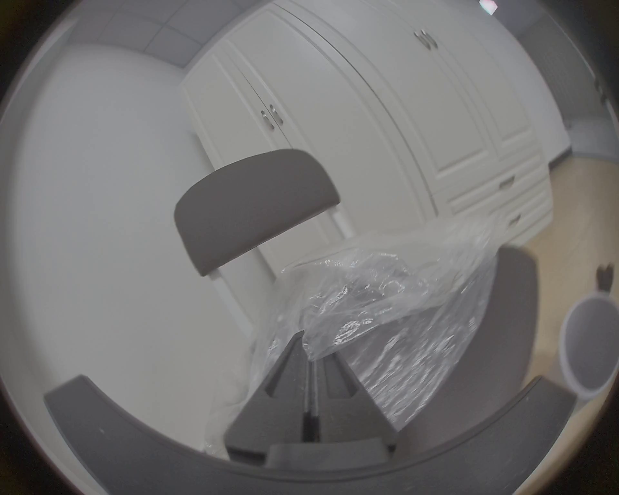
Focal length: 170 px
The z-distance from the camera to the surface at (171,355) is 429mm.
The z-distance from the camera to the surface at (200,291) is 660mm.
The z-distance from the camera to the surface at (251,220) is 339mm.
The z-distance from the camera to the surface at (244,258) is 859mm.
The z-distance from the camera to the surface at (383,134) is 522mm.
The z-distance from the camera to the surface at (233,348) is 671mm.
